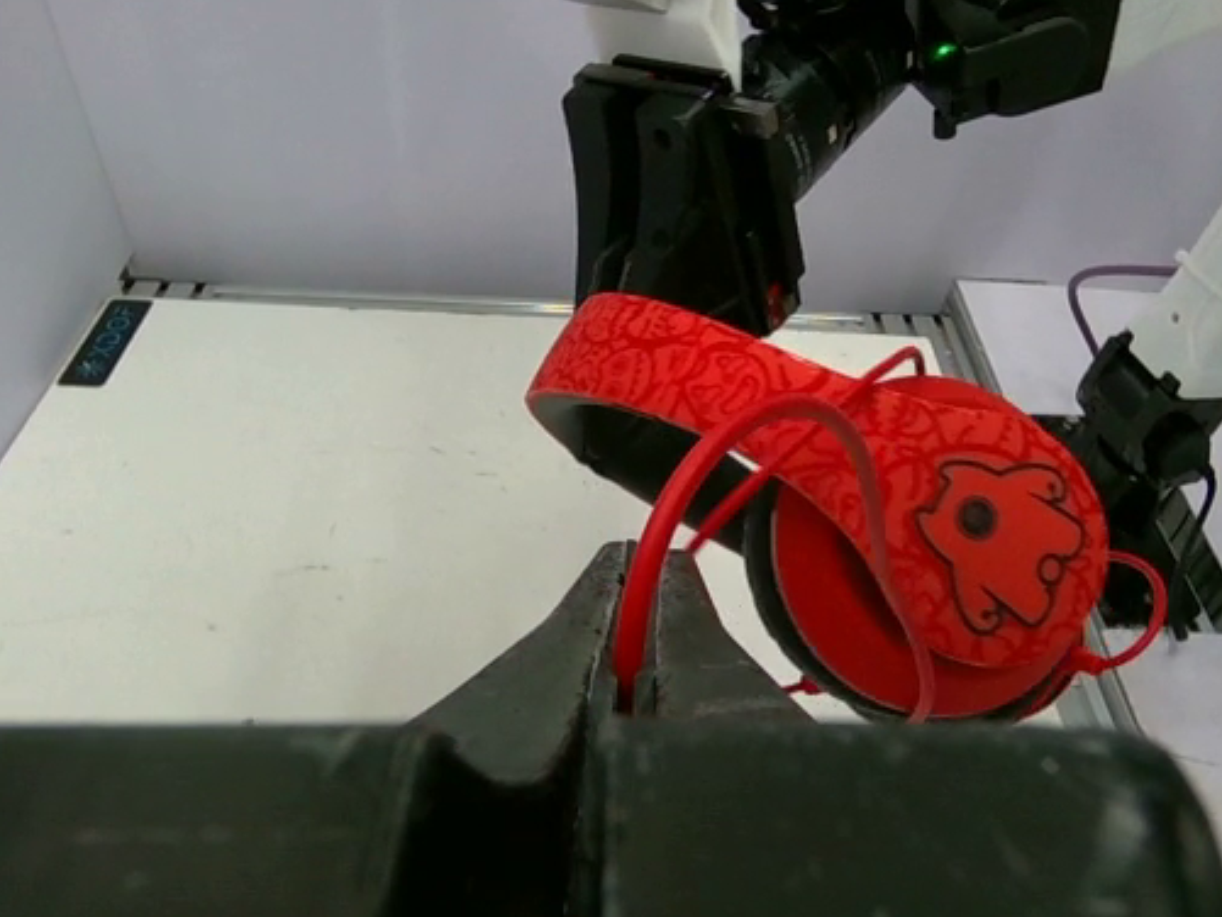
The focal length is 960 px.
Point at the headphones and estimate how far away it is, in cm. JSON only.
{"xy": [996, 525], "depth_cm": 21.8}
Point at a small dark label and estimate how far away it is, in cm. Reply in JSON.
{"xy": [106, 342], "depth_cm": 74.4}
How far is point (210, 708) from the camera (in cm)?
53.9
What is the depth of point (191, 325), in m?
0.77
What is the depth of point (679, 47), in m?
0.30
